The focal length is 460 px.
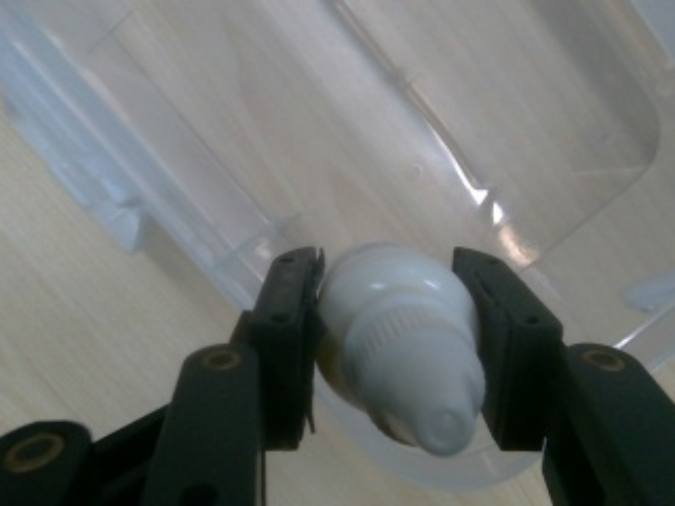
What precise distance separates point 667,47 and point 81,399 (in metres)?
0.339

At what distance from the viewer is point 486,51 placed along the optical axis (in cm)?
21.4

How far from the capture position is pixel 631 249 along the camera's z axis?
22.7 cm

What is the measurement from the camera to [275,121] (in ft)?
0.719

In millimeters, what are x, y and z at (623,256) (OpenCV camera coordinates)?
(143, 2, 228)

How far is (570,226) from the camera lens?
22.6cm

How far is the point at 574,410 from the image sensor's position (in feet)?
0.208

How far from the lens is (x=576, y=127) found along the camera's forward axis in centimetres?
21.9

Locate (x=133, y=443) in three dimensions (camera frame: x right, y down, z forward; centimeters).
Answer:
(-2.8, 2.7, 6.4)

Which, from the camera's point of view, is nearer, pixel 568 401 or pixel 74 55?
pixel 568 401

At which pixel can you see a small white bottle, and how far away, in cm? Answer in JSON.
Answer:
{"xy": [399, 348], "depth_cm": 7.0}

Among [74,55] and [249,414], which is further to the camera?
[74,55]

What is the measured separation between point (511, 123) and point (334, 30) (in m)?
0.095

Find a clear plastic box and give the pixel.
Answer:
(484, 127)

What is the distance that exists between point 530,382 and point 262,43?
0.640ft

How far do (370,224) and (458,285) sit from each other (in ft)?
0.456

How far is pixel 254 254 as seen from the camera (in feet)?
0.749

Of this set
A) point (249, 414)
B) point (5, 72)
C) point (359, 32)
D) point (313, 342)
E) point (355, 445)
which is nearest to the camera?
point (249, 414)

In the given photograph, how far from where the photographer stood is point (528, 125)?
219 mm
